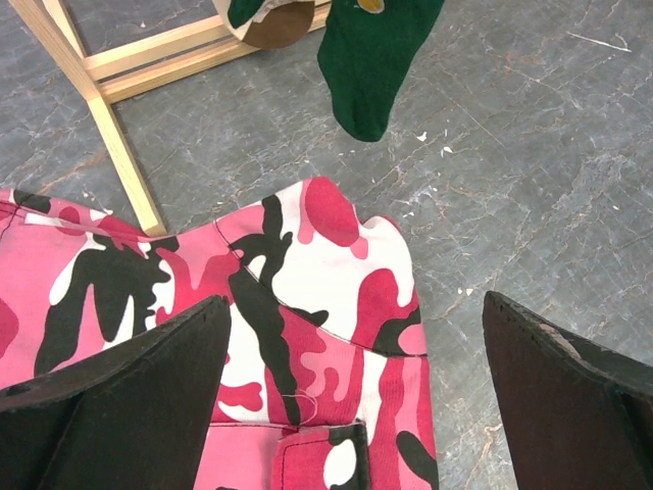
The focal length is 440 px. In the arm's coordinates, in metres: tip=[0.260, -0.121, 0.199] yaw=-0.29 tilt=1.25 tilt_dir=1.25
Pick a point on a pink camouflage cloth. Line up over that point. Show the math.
Pink camouflage cloth: at (322, 421)
Going straight down, the gripper lands at: (338, 355)
Error right in the picture ≈ -0.009 m
Error up in the picture ≈ -0.040 m
Picture right, in the arm's axes = (cos(yaw), sin(yaw)) = (cos(-0.29), sin(-0.29)) = (0.958, -0.286)
Picture up, in the arm's axes = (-sin(yaw), cos(yaw)) = (0.286, 0.958)
Move = error right × picture right + error up × picture up = -0.009 × (0.958, -0.286) + (-0.040) × (0.286, 0.958) = (-0.020, -0.036) m
Goal = tip + move = (0.260, -0.121) + (-0.020, -0.036) = (0.240, -0.157) m
Distance to move = √((-0.020)² + (-0.036)²) = 0.041 m
Lined up before the move (within 0.02 m)? 0.041 ≥ 0.02, so no
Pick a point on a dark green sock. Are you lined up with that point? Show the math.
Dark green sock: at (373, 41)
Going straight down, the gripper lands at: (338, 355)
Error right in the picture ≈ 0.009 m
Error up in the picture ≈ 0.120 m
Picture right, in the arm's axes = (cos(yaw), sin(yaw)) = (cos(-0.29), sin(-0.29)) = (0.958, -0.286)
Picture up, in the arm's axes = (-sin(yaw), cos(yaw)) = (0.286, 0.958)
Move = error right × picture right + error up × picture up = 0.009 × (0.958, -0.286) + 0.120 × (0.286, 0.958) = (0.043, 0.112) m
Goal = tip + move = (0.260, -0.121) + (0.043, 0.112) = (0.303, -0.009) m
Distance to move = √(0.043² + 0.112²) = 0.120 m
Lined up (within 0.02 m)? 0.120 ≥ 0.02, so no
